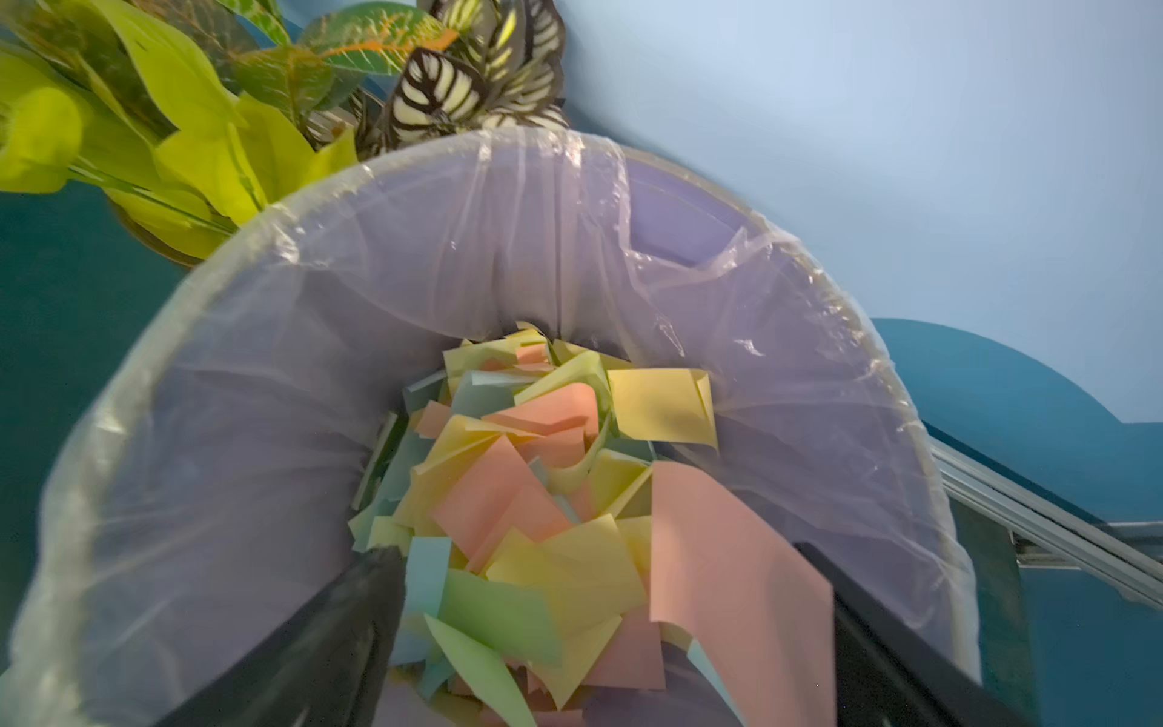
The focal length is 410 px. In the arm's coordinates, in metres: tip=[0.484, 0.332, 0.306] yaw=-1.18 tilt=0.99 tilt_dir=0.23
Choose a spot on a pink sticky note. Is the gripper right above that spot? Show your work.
Pink sticky note: at (486, 488)
Spot straight below the gripper: (525, 584)
Offset right in the picture ≈ -0.022 m
Offset up in the picture ≈ 0.041 m
Picture right, in the arm's axes = (cos(yaw), sin(yaw)) = (cos(-1.18), sin(-1.18)) = (0.381, -0.925)
Picture up, in the arm's axes = (-sin(yaw), cos(yaw)) = (0.925, 0.381)
Move = offset right * picture right + offset up * picture up = -0.022 * (0.381, -0.925) + 0.041 * (0.925, 0.381) = (0.030, 0.036) m
Target = tip + move = (0.484, 0.332) + (0.030, 0.036) = (0.514, 0.368) m
Length of the move = sqrt(0.030^2 + 0.036^2) = 0.047 m
Lined up (within 0.02 m)? 0.047 >= 0.02, so no
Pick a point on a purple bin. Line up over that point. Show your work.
Purple bin: at (474, 233)
Spot straight below the gripper: (525, 584)
Offset right in the picture ≈ -0.041 m
Offset up in the picture ≈ 0.126 m
Picture right, in the arm's axes = (cos(yaw), sin(yaw)) = (cos(-1.18), sin(-1.18)) = (0.381, -0.925)
Picture up, in the arm's axes = (-sin(yaw), cos(yaw)) = (0.925, 0.381)
Move = offset right * picture right + offset up * picture up = -0.041 * (0.381, -0.925) + 0.126 * (0.925, 0.381) = (0.101, 0.086) m
Target = tip + move = (0.484, 0.332) + (0.101, 0.086) = (0.585, 0.418) m
Length of the move = sqrt(0.101^2 + 0.086^2) = 0.133 m
Lined up already (within 0.02 m)? 0.133 >= 0.02, so no
